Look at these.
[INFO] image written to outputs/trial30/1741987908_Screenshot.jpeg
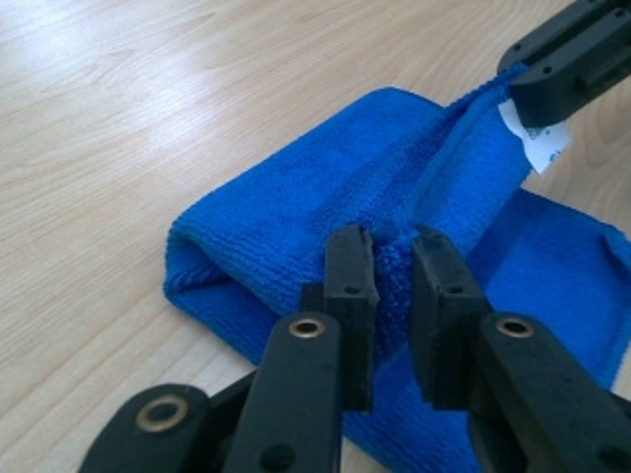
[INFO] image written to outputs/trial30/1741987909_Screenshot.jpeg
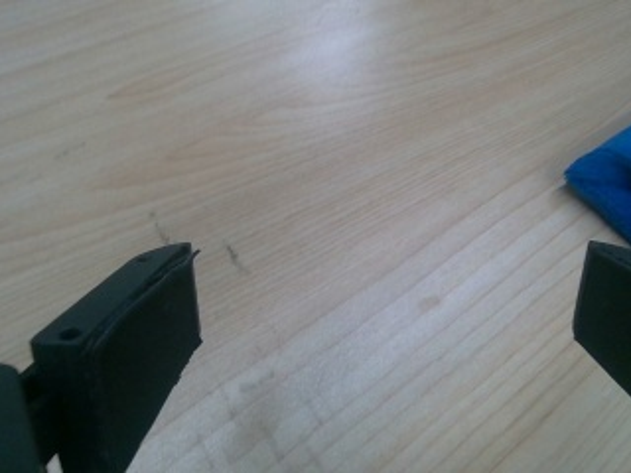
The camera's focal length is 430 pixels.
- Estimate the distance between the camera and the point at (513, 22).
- Looks like 0.261 metres.
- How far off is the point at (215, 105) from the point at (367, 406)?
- Roughly 0.161 metres.
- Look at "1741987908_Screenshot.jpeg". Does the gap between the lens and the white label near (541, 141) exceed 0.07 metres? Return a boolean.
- True
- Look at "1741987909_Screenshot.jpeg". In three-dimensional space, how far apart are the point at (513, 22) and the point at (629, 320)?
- roughly 0.245 metres
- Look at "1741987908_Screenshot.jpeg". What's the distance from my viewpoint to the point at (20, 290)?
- Somewhere near 0.171 metres.
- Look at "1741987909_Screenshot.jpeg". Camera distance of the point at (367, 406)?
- 0.143 metres from the camera.
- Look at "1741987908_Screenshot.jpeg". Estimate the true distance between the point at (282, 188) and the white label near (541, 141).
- Best guess: 0.100 metres.
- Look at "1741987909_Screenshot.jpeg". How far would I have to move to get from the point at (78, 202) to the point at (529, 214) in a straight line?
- It comes to 0.197 metres.
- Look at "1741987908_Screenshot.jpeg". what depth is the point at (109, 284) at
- It's about 0.174 metres away.
